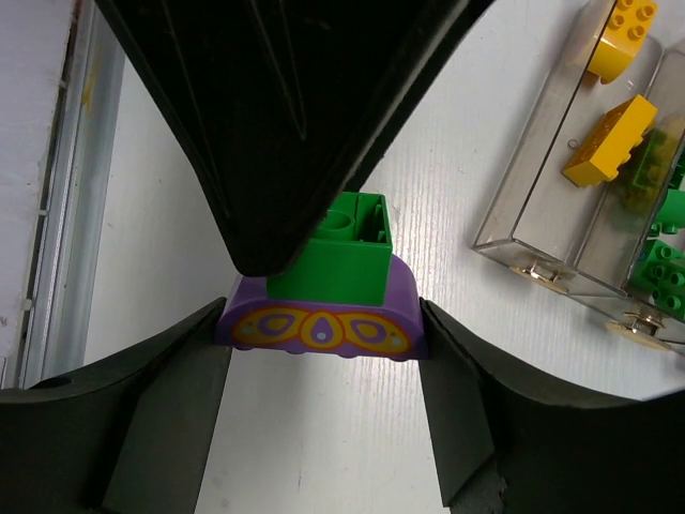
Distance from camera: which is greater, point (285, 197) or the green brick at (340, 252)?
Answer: The green brick at (340, 252).
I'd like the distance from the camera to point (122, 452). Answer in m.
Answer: 0.072 m.
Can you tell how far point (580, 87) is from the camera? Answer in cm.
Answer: 32.9 cm.
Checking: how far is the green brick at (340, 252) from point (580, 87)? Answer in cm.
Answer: 32.3 cm.
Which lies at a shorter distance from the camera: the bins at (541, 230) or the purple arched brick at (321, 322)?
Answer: The purple arched brick.
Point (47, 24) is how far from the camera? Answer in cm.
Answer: 29.4 cm.
